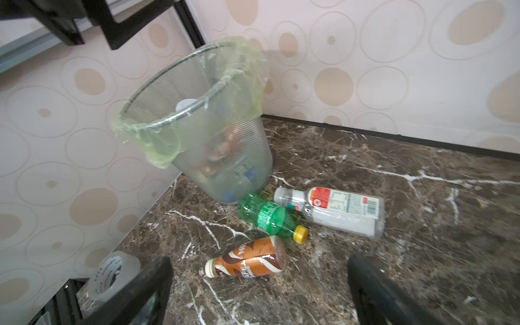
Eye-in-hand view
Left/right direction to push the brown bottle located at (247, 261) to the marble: right.
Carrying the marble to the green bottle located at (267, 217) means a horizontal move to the left in the frame.
